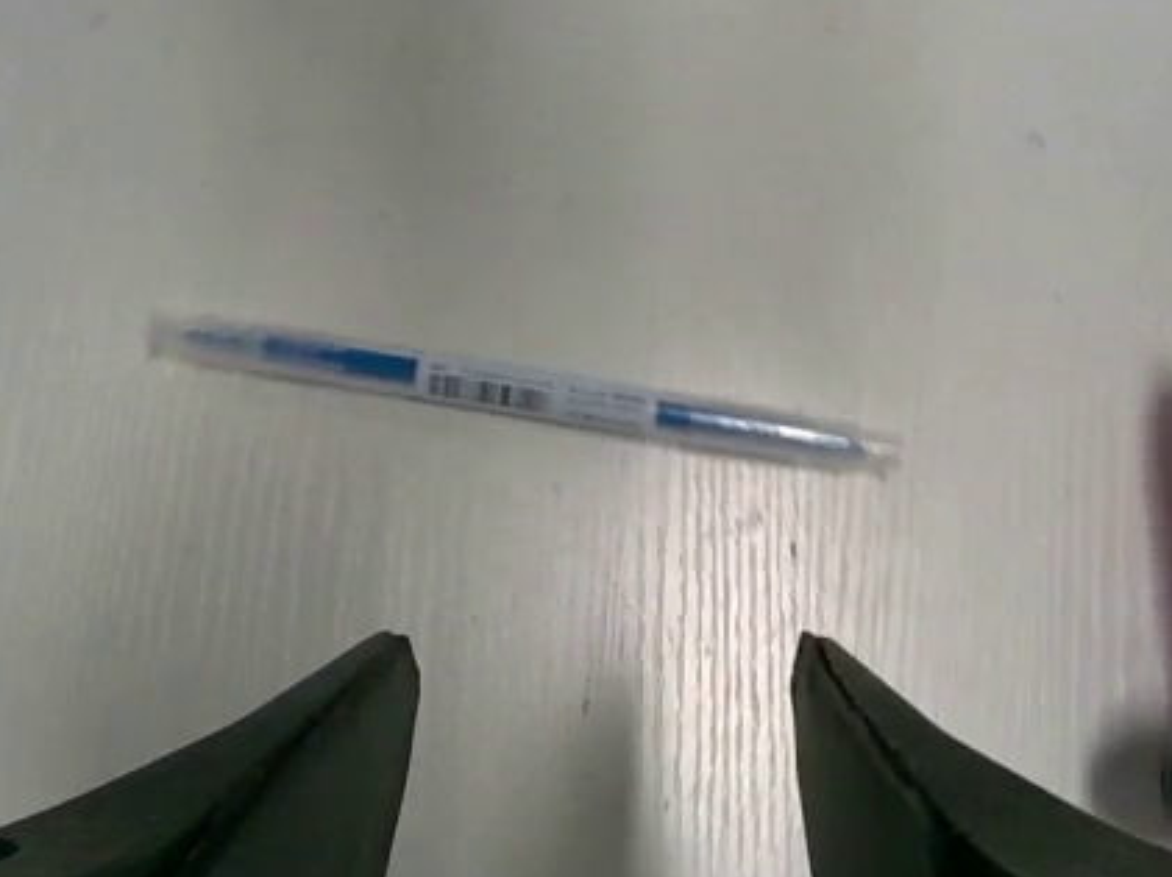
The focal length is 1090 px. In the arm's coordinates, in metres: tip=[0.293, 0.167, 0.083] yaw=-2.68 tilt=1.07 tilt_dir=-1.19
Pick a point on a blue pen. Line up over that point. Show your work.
Blue pen: at (474, 385)
Spot straight below the gripper: (563, 685)
Gap right in the picture ≈ -0.020 m
Gap up in the picture ≈ 0.061 m
Picture right, in the arm's axes = (cos(yaw), sin(yaw)) = (cos(-2.68), sin(-2.68)) = (-0.895, -0.445)
Picture up, in the arm's axes = (-sin(yaw), cos(yaw)) = (0.445, -0.895)
Move = gap right × picture right + gap up × picture up = -0.020 × (-0.895, -0.445) + 0.061 × (0.445, -0.895) = (0.045, -0.046) m
New position = tip + move = (0.293, 0.167) + (0.045, -0.046) = (0.338, 0.121) m
Distance to move = √(0.045² + (-0.046)²) = 0.064 m
Lined up already (within 0.02 m)? 0.064 ≥ 0.02, so no
